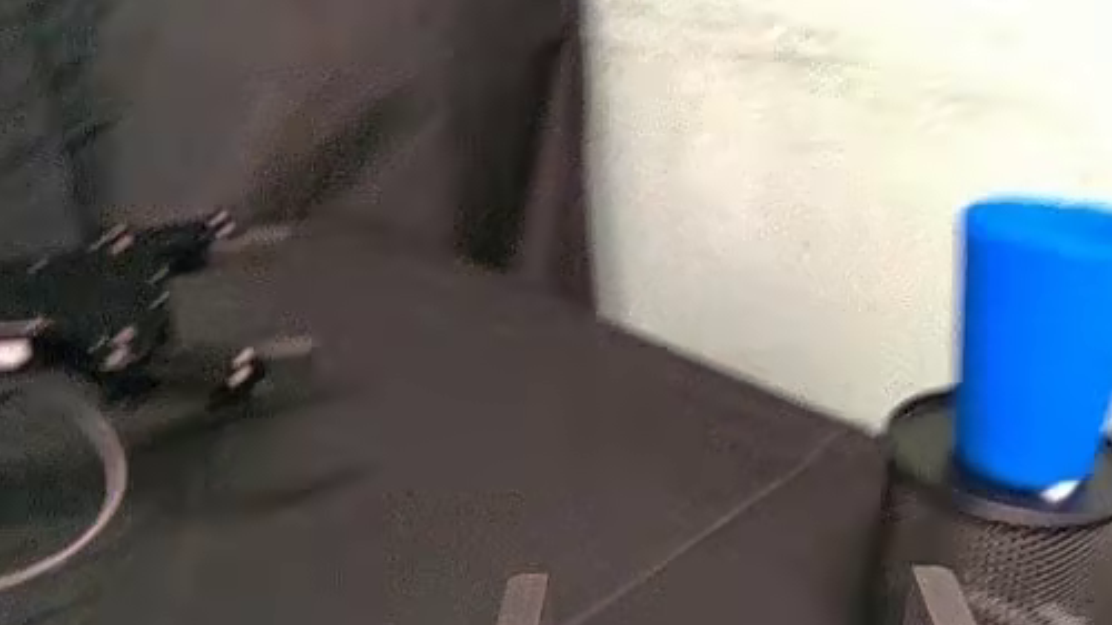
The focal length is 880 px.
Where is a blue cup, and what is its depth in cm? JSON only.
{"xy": [1064, 279], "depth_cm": 24.3}
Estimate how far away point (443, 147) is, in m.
0.892
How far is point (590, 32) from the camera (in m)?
0.976
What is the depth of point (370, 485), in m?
0.433
